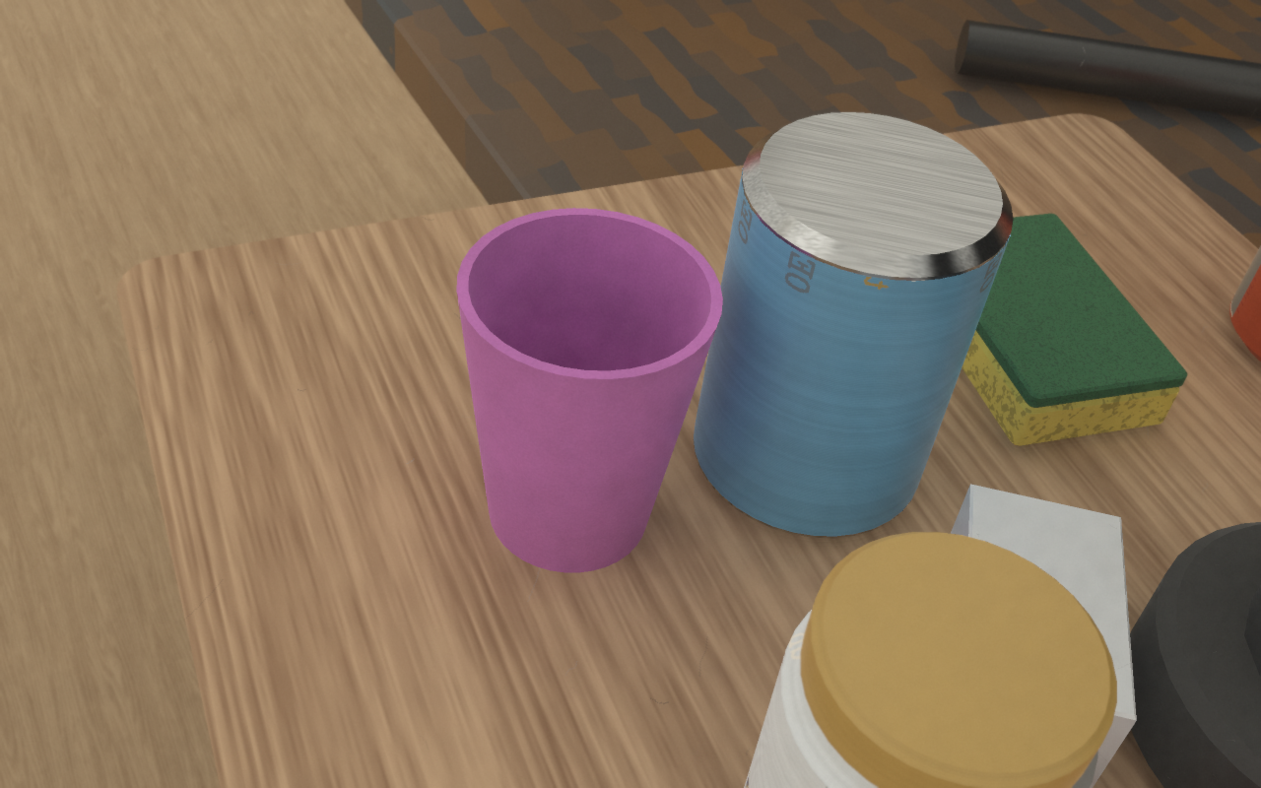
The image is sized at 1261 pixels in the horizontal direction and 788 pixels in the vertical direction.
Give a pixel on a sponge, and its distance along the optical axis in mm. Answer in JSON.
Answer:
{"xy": [1065, 344], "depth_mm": 451}

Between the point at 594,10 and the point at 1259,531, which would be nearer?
the point at 1259,531

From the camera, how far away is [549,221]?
36.9 centimetres

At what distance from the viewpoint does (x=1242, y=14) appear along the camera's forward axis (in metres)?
0.704

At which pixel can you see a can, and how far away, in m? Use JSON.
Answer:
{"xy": [844, 318], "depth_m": 0.346}

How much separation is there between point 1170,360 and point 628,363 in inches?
7.53

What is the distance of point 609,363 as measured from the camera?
1.312ft

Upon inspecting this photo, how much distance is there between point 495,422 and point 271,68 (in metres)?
2.034

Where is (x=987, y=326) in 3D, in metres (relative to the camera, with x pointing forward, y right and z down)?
(0.454, 0.122, -0.023)

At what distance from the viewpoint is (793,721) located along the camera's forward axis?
25.7 centimetres

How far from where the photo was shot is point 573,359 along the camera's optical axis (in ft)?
1.313

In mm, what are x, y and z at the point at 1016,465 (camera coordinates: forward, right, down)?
(442, 128, 24)

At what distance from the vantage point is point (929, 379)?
367mm

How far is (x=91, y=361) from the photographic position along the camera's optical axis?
1693 mm

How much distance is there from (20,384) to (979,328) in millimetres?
1481

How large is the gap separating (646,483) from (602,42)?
31.0 cm

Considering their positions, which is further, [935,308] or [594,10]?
[594,10]

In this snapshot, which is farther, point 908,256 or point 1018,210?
point 1018,210

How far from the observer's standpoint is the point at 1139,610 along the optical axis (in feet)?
1.321
